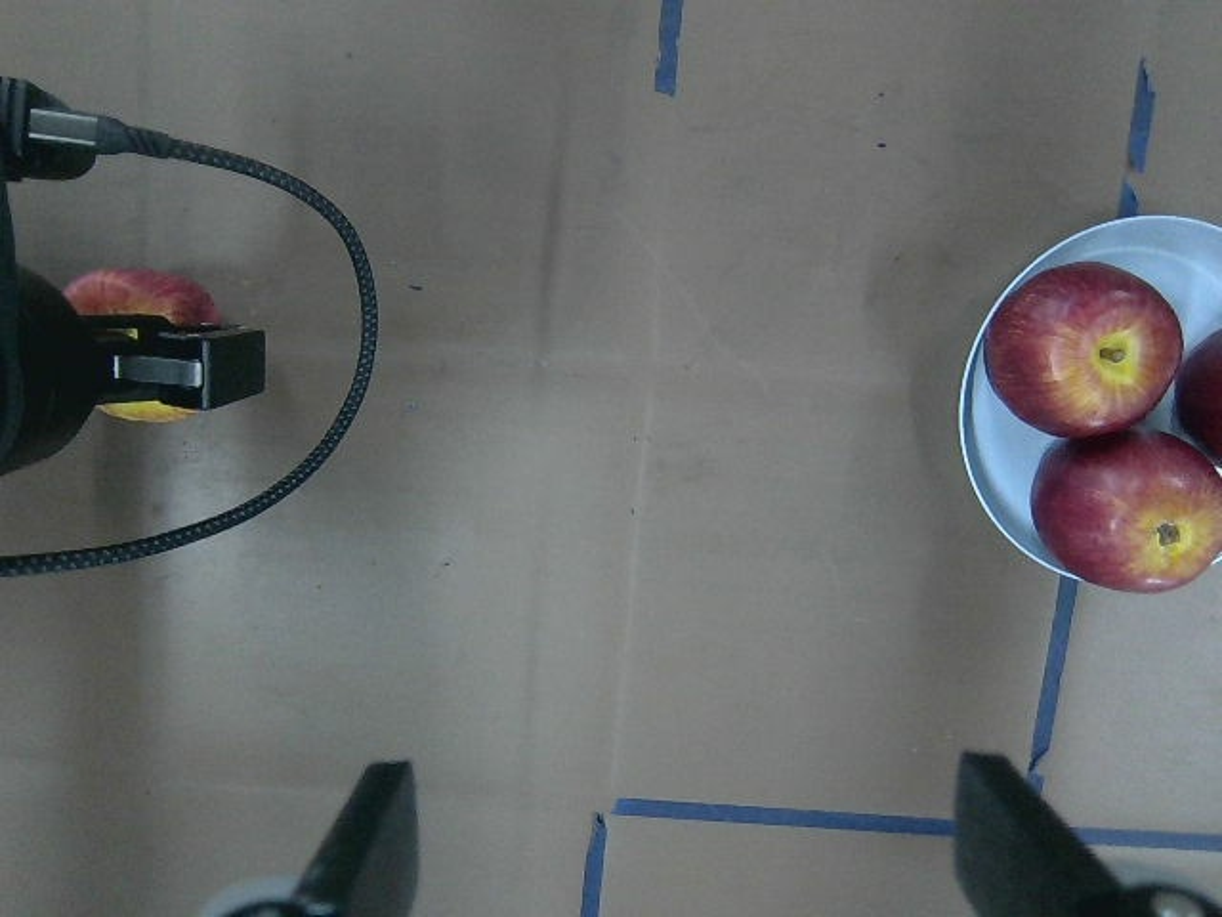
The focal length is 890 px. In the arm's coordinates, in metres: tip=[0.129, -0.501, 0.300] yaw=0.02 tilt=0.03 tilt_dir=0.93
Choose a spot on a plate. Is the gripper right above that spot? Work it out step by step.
Plate: at (1173, 253)
Where the gripper would land: (628, 520)
Error right in the image ≈ 0.274 m
Error up in the image ≈ 0.131 m
Image right, in the arm's axes = (cos(yaw), sin(yaw)) = (cos(0.02), sin(0.02)) = (1.000, 0.020)
Image up, in the arm's axes = (-sin(yaw), cos(yaw)) = (-0.020, 1.000)
Move = error right × image right + error up × image up = 0.274 × (1.000, 0.020) + 0.131 × (-0.020, 1.000) = (0.271, 0.136) m
Goal = tip + move = (0.129, -0.501) + (0.271, 0.136) = (0.400, -0.365) m
Length of the move = √(0.271² + 0.136²) = 0.303 m
Lined up (within 0.02 m)? 0.303 ≥ 0.02, so no
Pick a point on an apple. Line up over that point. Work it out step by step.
Apple: at (1083, 344)
Where the gripper would land: (628, 520)
Error right in the image ≈ 0.196 m
Error up in the image ≈ 0.083 m
Image right, in the arm's axes = (cos(yaw), sin(yaw)) = (cos(0.02), sin(0.02)) = (1.000, 0.020)
Image up, in the arm's axes = (-sin(yaw), cos(yaw)) = (-0.020, 1.000)
Move = error right × image right + error up × image up = 0.196 × (1.000, 0.020) + 0.083 × (-0.020, 1.000) = (0.194, 0.087) m
Goal = tip + move = (0.129, -0.501) + (0.194, 0.087) = (0.323, -0.414) m
Length of the move = √(0.194² + 0.087²) = 0.213 m
Lined up already (within 0.02 m)? 0.213 ≥ 0.02, so no
